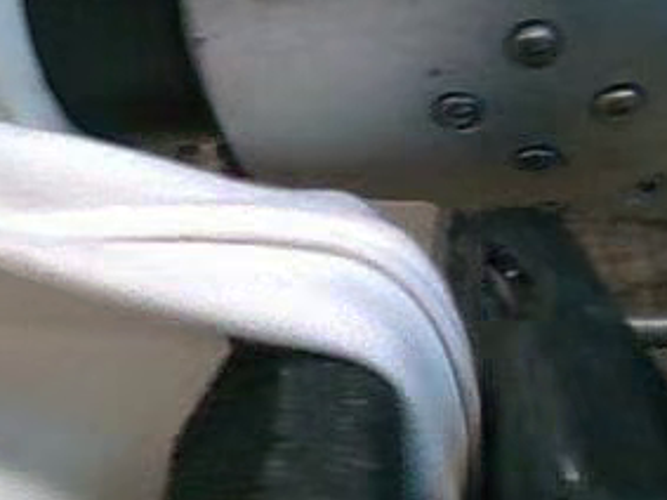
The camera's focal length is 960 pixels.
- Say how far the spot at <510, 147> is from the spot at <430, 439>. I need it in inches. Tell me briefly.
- Roughly 2.5 inches.
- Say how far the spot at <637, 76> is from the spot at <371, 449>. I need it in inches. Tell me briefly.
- Roughly 2.8 inches.
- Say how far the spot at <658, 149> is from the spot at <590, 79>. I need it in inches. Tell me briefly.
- Roughly 0.6 inches.
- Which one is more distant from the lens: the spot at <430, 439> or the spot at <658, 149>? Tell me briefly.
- The spot at <658, 149> sits farther back.
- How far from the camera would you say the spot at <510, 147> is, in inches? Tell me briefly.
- 4.8 inches from the camera.
